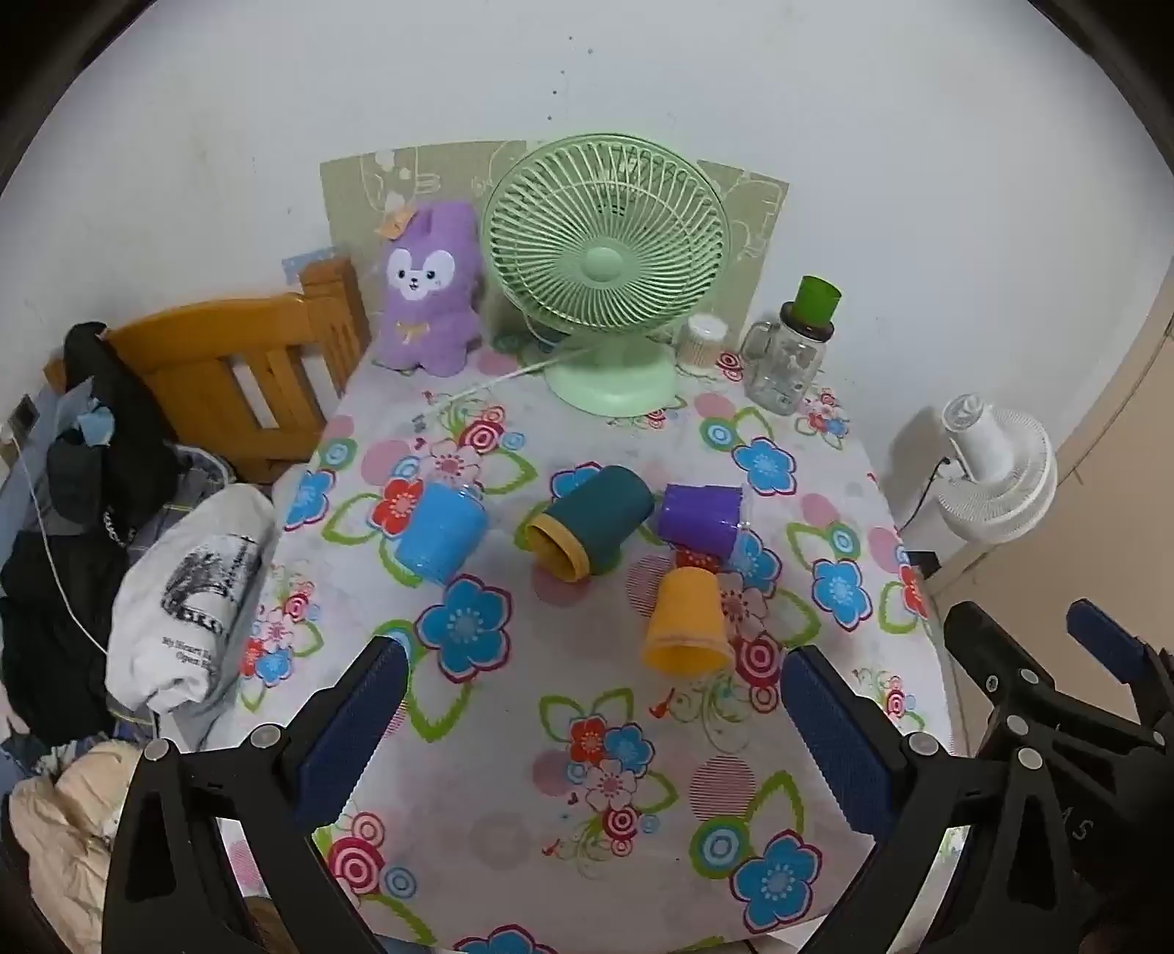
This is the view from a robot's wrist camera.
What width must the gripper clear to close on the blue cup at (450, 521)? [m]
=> 0.063 m
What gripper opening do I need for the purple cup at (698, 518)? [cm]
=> 7.3 cm
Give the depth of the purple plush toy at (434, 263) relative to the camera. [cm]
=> 46.5 cm
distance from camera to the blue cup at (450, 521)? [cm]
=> 37.2 cm
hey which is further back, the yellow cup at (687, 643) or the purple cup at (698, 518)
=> the purple cup
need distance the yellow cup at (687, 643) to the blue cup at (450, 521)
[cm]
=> 21.7 cm
